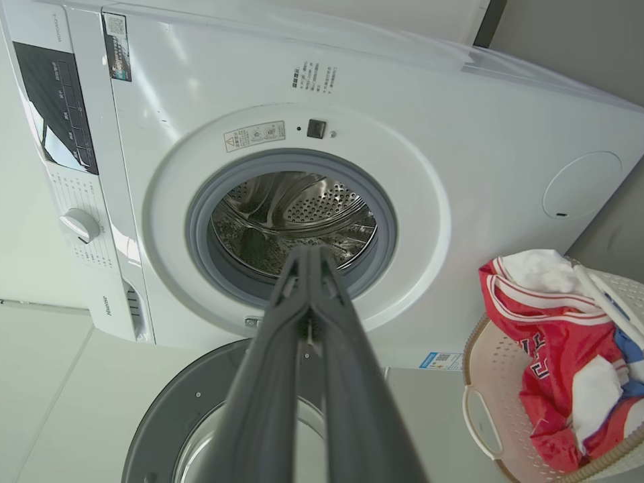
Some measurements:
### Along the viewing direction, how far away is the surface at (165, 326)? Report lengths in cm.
61.8

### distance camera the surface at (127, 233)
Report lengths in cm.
48.5

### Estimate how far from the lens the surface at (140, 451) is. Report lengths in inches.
20.8

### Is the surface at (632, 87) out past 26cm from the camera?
yes

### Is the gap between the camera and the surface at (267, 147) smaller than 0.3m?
no

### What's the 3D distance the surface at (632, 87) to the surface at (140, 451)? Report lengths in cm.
98.0

